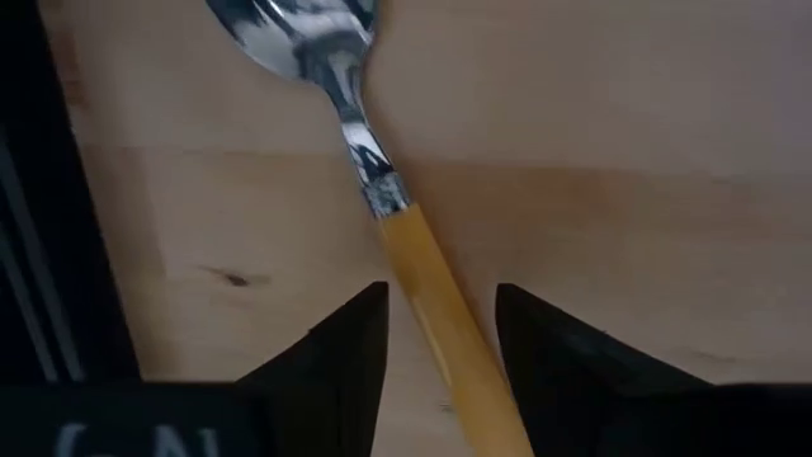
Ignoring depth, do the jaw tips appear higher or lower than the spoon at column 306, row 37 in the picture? In the picture, the jaw tips appear lower than the spoon at column 306, row 37.
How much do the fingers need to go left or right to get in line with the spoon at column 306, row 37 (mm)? I'd say 37 mm to the left.
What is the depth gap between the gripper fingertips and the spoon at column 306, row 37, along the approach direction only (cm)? Around 2.1 cm to go.
